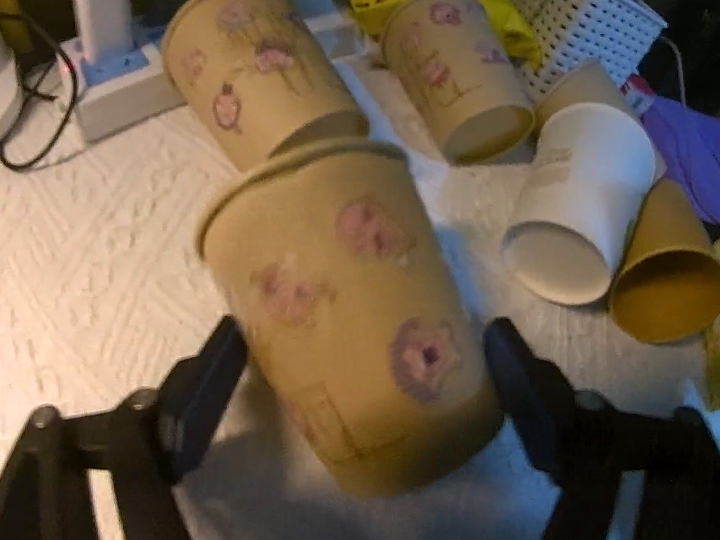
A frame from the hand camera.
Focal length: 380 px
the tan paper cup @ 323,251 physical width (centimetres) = 5
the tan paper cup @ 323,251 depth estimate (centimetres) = 8
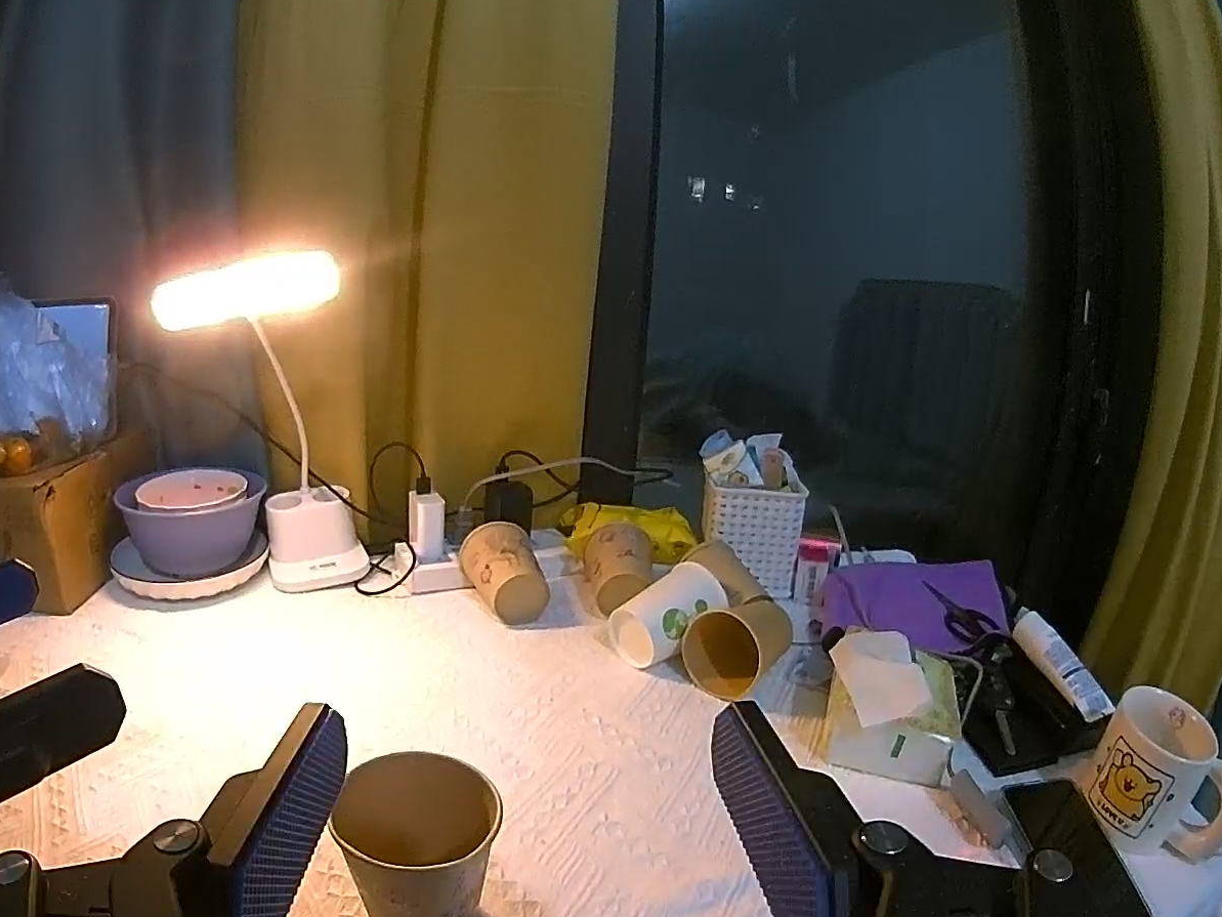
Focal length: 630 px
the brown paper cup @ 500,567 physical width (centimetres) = 6
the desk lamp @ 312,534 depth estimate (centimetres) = 62
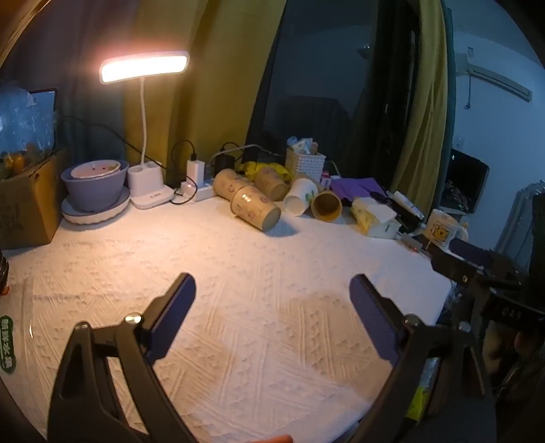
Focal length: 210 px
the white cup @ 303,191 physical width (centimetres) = 6
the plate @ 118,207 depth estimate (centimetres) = 33
